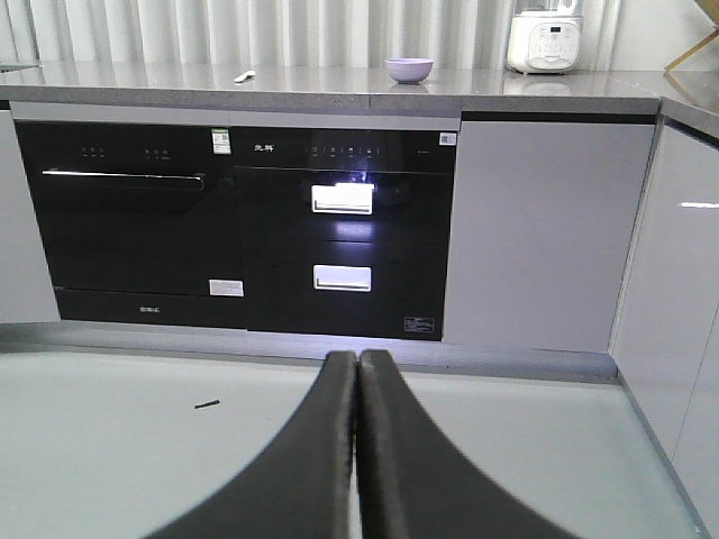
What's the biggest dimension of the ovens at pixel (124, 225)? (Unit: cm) Probably 116.2 cm.
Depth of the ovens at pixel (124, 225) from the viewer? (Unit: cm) It's roughly 159.2 cm from the lens.
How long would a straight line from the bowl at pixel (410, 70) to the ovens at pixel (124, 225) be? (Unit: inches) It's about 35.6 in.
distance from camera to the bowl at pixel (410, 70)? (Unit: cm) Looks like 148.2 cm.
